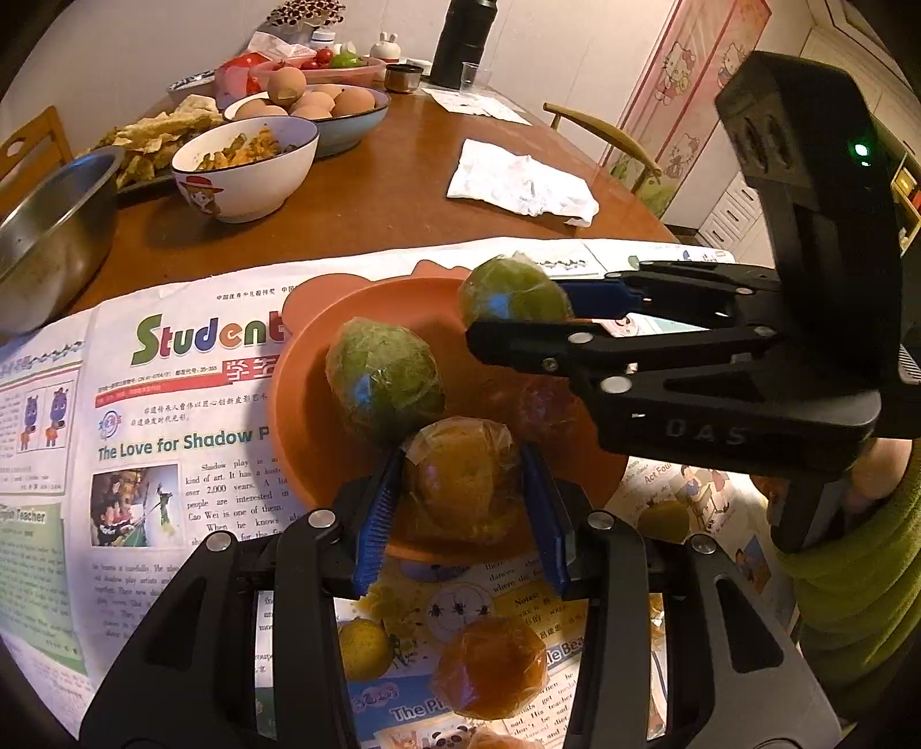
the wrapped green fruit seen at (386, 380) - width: 1.6 in.
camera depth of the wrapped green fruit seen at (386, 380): 4.7 in.
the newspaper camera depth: 4.4 in.
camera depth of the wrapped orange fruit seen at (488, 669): 3.0 in.
